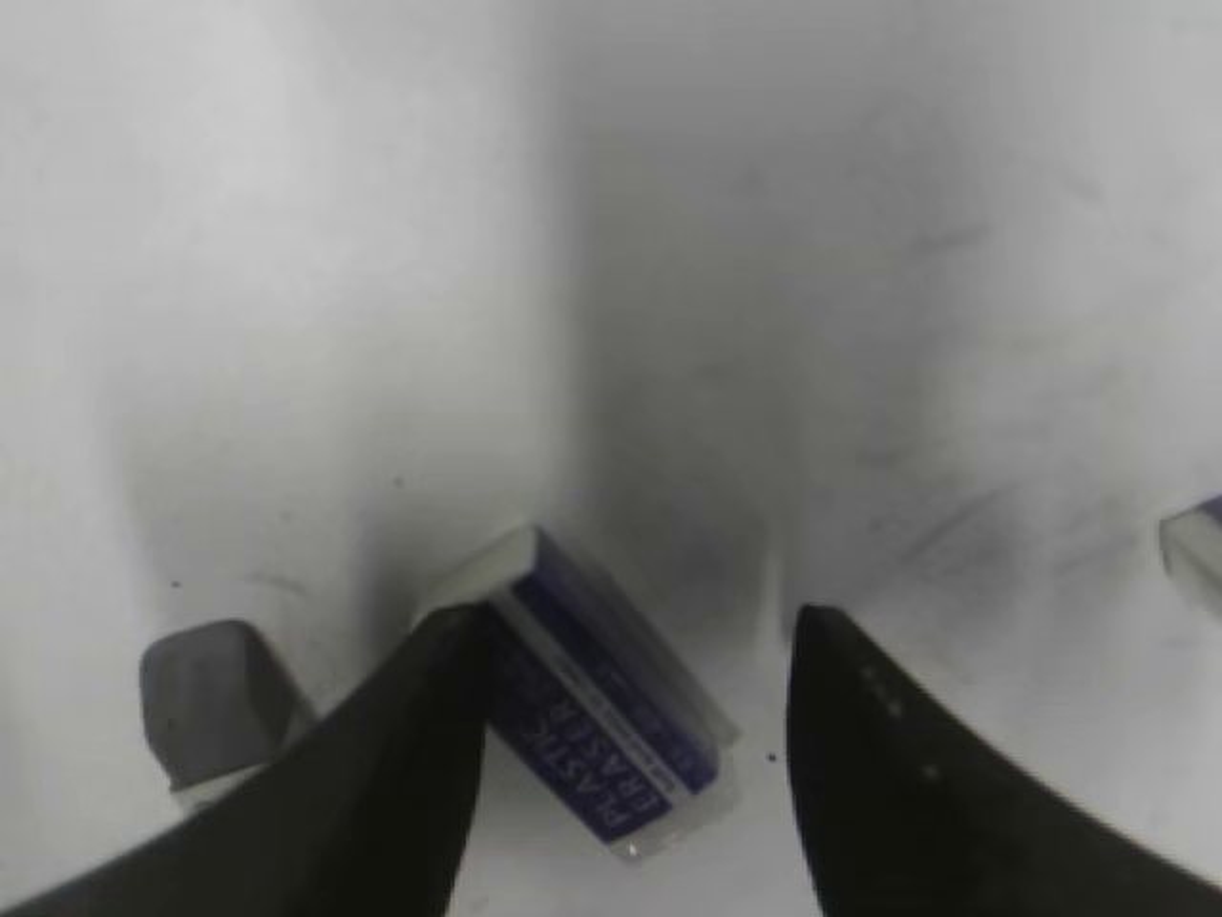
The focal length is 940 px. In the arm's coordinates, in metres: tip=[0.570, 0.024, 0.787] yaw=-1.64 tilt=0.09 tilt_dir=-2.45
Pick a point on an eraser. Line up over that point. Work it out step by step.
Eraser: pixel (602, 717)
Going straight down, the gripper lands at: (629, 671)
Gap right in the picture ≈ -0.004 m
Gap up in the picture ≈ -0.007 m
Picture right, in the arm's axes = (cos(yaw), sin(yaw)) = (cos(-1.64), sin(-1.64)) = (-0.069, -0.998)
Picture up, in the arm's axes = (-sin(yaw), cos(yaw)) = (0.998, -0.069)
Move = gap right × picture right + gap up × picture up = -0.004 × (-0.069, -0.998) + (-0.007) × (0.998, -0.069) = (-0.007, 0.004) m
Target = tip + move = (0.570, 0.024) + (-0.007, 0.004) = (0.563, 0.028) m
Distance to move = √((-0.007)² + 0.004²) = 0.008 m
Already lined up (within 0.02 m)? 0.008 < 0.02, so yes
